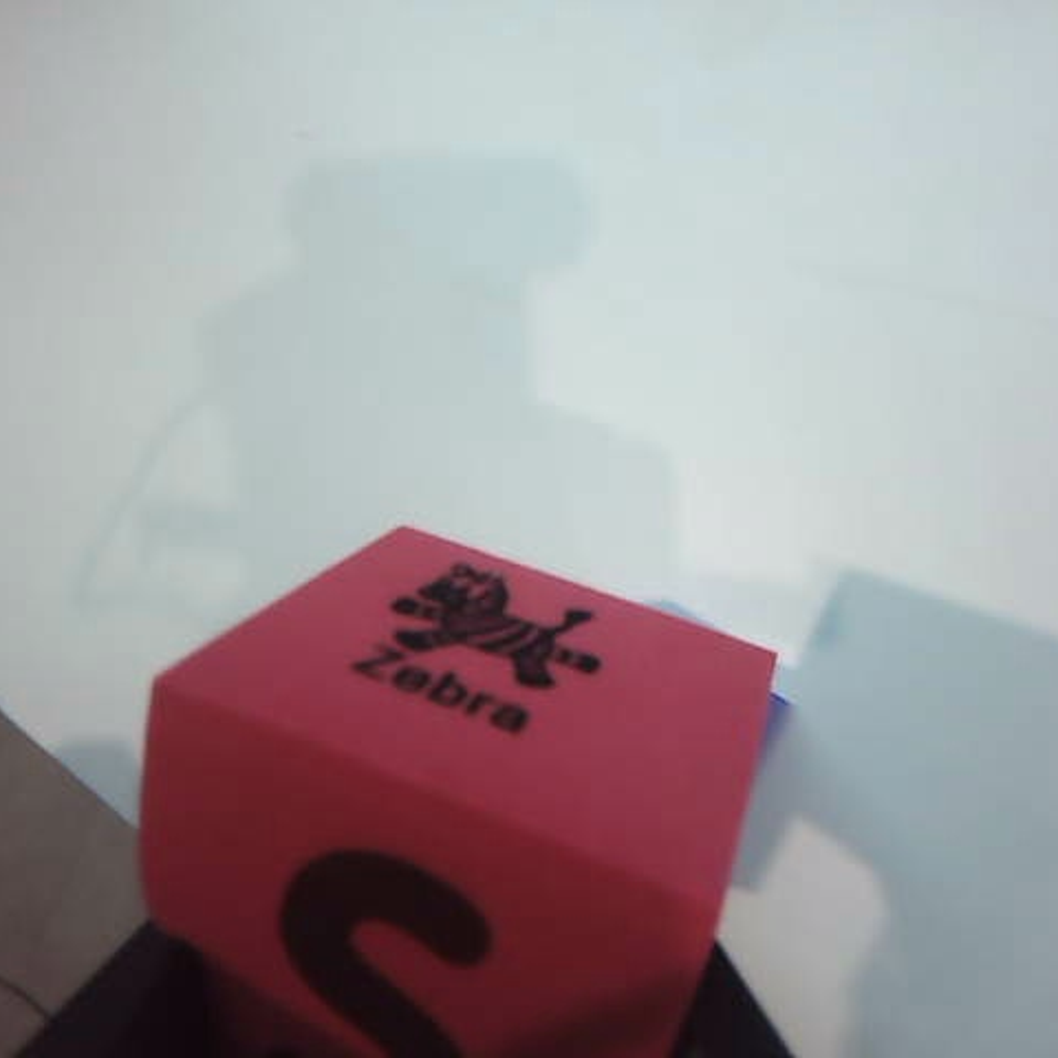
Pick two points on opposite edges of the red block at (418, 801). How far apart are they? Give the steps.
Actual span ~ 4.8 cm
Opposite edges: (151, 713), (722, 903)
Span in the image = sqrt((722 - 151)**2 + (903 - 713)**2) = 602 px
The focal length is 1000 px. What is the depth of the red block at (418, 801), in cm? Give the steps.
Depth = focal length * actual span / span in the image = 1000 * 4.8 / 602 = 8.0 cm
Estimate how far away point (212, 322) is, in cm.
32.6
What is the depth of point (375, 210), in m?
0.304
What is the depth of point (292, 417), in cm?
31.0
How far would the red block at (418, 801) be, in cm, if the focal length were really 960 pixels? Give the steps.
Depth = focal length * actual span / span in the image = 960 * 4.8 / 602 = 7.7 cm
